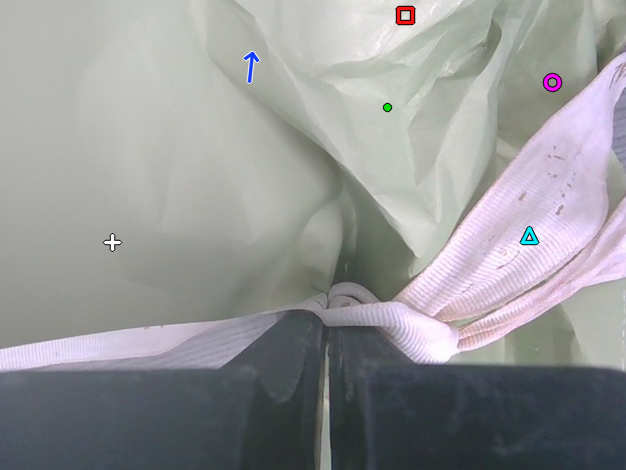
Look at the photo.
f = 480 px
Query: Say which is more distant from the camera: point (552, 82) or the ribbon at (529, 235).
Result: Point (552, 82)
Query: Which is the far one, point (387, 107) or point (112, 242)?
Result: Point (112, 242)
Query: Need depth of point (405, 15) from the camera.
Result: 0.090 metres
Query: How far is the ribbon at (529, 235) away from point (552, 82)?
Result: 0.062 metres
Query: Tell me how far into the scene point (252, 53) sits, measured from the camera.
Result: 0.096 metres
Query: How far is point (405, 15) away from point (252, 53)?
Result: 0.030 metres
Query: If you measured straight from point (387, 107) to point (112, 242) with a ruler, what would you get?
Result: 0.099 metres
